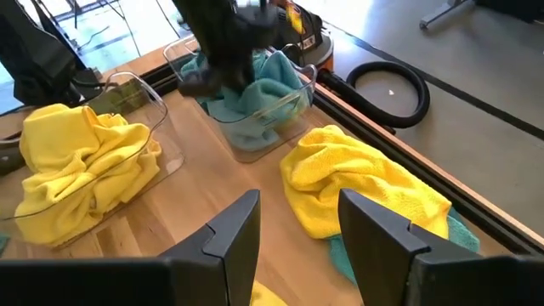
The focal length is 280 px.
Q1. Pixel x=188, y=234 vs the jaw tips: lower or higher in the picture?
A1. lower

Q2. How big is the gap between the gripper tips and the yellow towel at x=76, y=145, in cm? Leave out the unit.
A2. 40.1

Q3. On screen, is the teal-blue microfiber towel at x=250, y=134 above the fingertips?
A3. yes

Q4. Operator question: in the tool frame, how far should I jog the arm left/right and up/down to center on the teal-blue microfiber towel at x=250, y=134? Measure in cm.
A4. left by 5.0 and down by 6.1

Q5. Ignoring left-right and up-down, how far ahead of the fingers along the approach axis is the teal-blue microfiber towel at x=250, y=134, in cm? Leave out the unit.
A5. 29.3

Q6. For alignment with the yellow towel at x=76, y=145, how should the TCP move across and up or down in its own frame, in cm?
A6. left by 29.2 and down by 6.9

